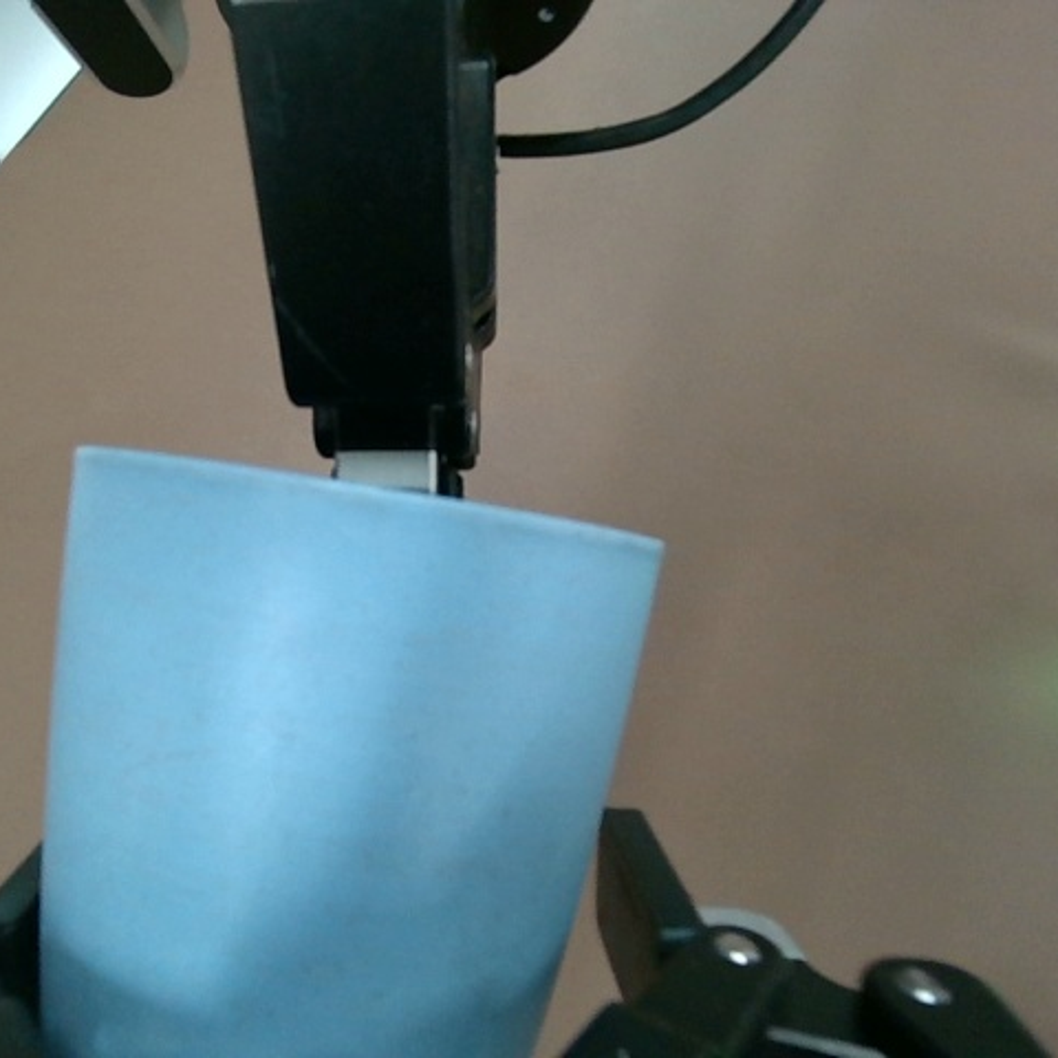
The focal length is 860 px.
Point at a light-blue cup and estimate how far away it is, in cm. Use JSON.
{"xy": [342, 699], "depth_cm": 8.8}
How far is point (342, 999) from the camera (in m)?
0.095
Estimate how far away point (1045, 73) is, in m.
0.805
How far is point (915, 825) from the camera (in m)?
0.561
